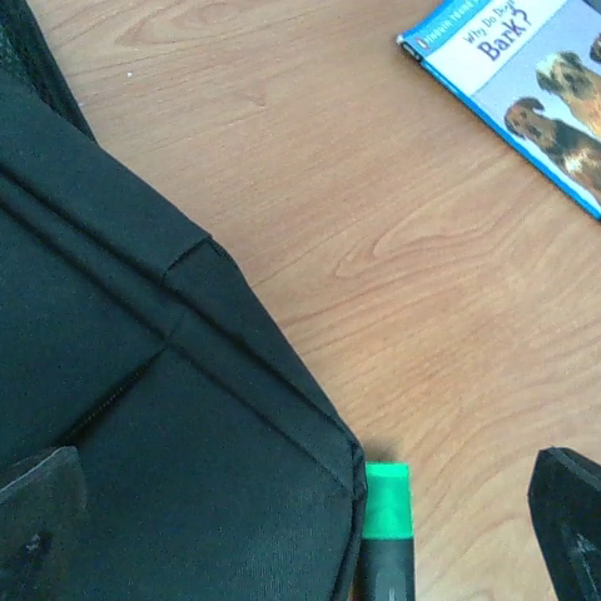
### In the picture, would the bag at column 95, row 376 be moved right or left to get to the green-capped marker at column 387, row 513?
Right.

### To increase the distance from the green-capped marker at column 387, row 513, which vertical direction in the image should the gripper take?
Up.

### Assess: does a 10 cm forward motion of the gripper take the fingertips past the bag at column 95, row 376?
Yes.

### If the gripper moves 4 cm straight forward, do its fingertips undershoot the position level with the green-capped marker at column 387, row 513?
Yes.

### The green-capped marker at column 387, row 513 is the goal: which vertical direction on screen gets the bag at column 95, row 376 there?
Down.

